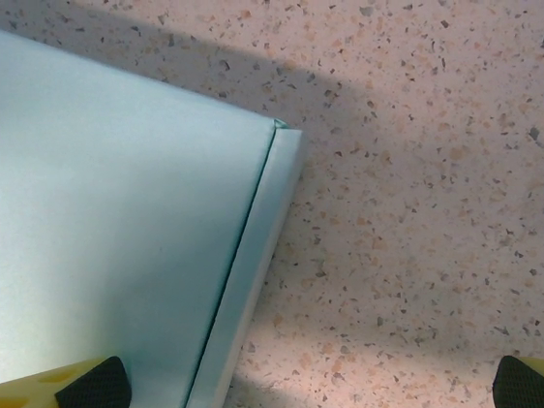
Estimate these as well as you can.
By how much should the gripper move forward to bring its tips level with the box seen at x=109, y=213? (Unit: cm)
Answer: 1.8 centimeters.
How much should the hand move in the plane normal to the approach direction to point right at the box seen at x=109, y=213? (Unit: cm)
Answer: 5.0 centimeters left, 3.6 centimeters up.
